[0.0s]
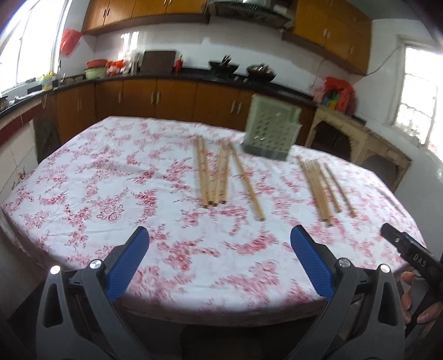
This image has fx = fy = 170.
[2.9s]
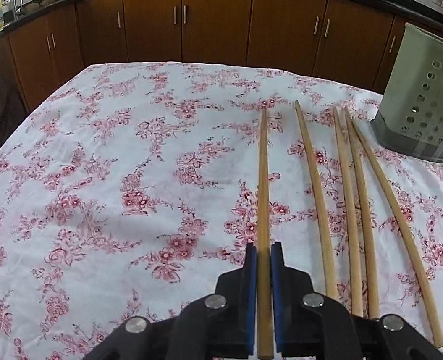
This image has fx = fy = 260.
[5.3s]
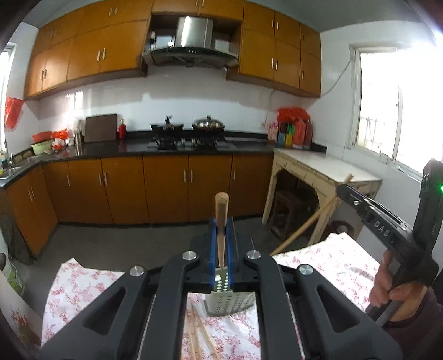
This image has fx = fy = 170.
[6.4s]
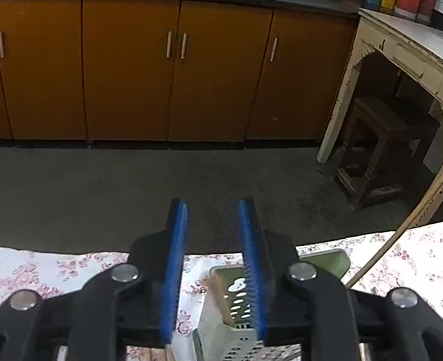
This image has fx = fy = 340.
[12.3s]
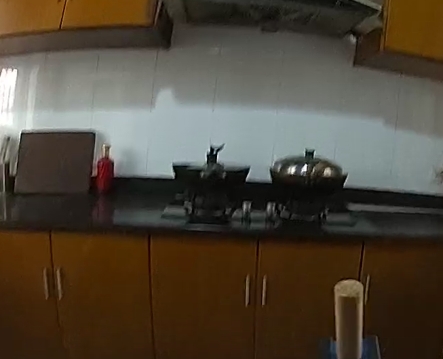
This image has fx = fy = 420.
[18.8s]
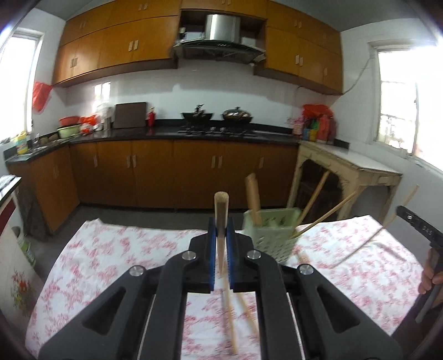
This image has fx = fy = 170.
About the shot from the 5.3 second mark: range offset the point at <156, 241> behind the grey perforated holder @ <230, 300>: 42.2 inches
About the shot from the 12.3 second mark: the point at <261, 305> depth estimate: 56.3 inches
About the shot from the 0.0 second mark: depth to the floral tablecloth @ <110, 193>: 8.8 inches
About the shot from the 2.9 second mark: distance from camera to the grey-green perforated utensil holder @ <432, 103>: 7.7 inches
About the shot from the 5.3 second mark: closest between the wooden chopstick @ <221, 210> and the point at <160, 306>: The point at <160, 306>
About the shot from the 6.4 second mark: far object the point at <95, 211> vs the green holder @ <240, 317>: The point at <95, 211>
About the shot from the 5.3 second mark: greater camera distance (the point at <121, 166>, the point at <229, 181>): The point at <229, 181>
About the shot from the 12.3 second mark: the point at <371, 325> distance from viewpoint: 56.5 inches
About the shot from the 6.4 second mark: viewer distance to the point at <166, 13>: 44.5 inches
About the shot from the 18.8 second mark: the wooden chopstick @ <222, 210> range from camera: 4.1 inches
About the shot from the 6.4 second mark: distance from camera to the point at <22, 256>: 14.9 inches
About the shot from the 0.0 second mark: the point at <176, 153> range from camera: 14.1 inches
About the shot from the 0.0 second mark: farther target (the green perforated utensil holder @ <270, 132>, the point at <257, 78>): The point at <257, 78>
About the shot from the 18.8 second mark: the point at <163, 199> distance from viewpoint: 61.0 inches
